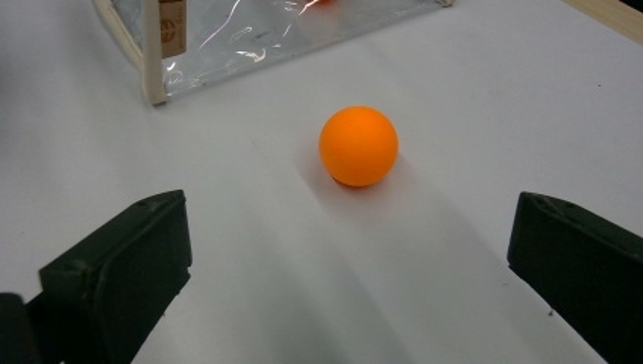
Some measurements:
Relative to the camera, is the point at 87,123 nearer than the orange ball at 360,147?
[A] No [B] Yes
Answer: [A] No
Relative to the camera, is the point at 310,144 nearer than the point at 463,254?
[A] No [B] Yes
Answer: [A] No
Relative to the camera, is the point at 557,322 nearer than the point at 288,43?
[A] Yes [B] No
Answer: [A] Yes
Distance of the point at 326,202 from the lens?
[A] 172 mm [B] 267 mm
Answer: [A] 172 mm
